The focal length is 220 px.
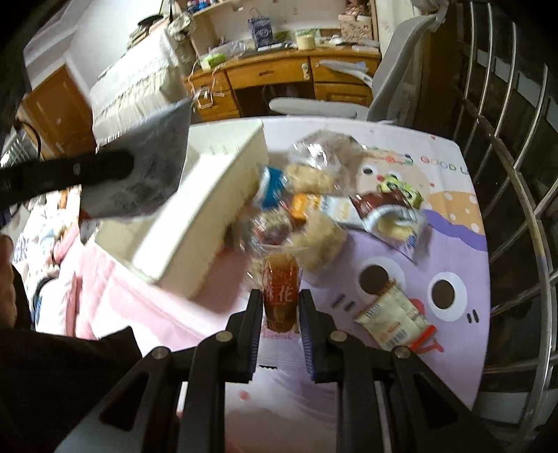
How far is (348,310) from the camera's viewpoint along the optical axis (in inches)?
9.11

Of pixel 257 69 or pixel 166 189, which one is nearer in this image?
pixel 166 189

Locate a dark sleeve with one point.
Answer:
[52, 376]

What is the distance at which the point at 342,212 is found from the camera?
11.01 inches

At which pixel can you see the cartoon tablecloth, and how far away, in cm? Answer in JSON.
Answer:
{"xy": [453, 251], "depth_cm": 23.0}

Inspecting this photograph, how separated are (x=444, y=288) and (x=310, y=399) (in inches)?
8.41

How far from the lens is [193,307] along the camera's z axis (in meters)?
0.275

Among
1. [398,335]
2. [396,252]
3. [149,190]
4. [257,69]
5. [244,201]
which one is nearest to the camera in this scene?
[149,190]

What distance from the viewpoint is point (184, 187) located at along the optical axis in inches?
16.51

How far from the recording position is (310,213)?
0.858 ft

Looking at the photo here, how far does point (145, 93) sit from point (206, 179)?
1.382 metres

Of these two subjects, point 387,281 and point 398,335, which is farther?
point 387,281

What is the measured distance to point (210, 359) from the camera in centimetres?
6.6

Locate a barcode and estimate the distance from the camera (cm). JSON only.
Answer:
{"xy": [399, 337], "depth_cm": 18.8}

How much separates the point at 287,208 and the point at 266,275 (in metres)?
0.191

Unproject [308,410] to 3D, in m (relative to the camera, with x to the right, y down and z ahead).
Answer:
(0.031, 0.190, 0.181)

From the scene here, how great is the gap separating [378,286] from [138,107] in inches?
72.47

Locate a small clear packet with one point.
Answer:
(281, 289)

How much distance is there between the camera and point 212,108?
1166 mm

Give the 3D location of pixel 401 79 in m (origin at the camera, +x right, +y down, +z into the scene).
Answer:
(0.301, -0.399, 0.351)

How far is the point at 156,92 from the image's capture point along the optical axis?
3.281ft
